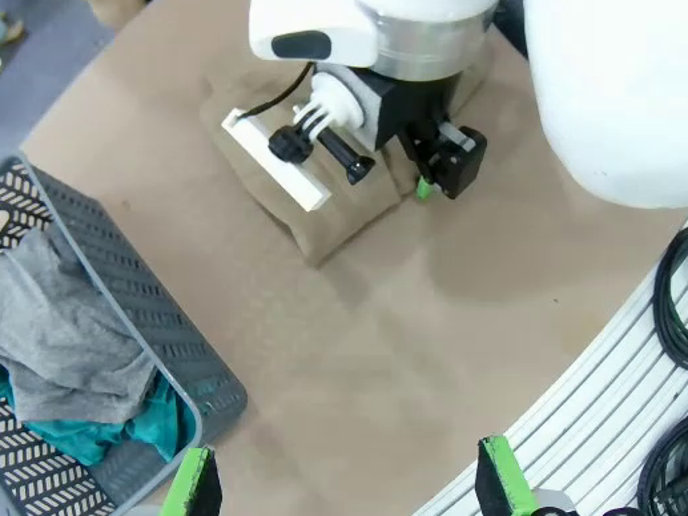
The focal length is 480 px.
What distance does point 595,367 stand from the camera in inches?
19.91

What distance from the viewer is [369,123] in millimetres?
265

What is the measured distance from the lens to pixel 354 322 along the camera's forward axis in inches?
16.25

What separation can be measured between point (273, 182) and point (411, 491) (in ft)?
0.99

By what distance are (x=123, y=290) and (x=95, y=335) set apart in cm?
5.3

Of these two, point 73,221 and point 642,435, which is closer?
point 73,221

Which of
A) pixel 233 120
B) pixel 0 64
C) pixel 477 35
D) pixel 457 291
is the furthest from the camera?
pixel 0 64

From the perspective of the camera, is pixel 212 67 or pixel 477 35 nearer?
pixel 477 35

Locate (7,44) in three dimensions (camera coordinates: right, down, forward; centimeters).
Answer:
(-147.8, -96.5, 161.5)

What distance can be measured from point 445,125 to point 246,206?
0.21 m

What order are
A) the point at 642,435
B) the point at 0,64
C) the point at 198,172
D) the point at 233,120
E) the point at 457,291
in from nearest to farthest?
the point at 233,120, the point at 457,291, the point at 198,172, the point at 642,435, the point at 0,64

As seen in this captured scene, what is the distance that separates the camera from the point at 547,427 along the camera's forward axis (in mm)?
506

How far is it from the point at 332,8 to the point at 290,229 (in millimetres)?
245

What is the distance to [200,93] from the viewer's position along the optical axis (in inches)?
18.19

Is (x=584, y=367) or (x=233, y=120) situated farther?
(x=584, y=367)

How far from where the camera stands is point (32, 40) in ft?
5.25

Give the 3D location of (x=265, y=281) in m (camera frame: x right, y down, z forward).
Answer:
(-0.070, 0.021, 0.428)

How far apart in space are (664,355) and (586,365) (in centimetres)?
11.6

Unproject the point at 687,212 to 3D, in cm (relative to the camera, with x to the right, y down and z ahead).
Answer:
(33.5, -4.7, 38.6)

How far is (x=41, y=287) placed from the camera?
346 mm

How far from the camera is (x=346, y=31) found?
21.1 cm

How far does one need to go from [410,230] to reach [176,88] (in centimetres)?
28.5

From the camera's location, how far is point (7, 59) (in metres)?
1.61
